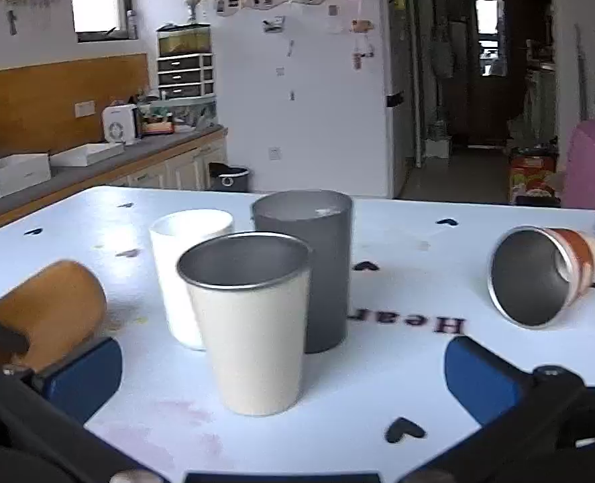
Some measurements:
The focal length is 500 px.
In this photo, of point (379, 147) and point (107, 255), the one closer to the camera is point (107, 255).
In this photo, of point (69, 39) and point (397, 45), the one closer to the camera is point (69, 39).
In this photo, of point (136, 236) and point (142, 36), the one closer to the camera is point (136, 236).
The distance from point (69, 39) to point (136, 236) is 2.33 m.
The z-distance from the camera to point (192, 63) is 2.80 m.
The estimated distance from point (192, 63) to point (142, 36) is 0.51 m.
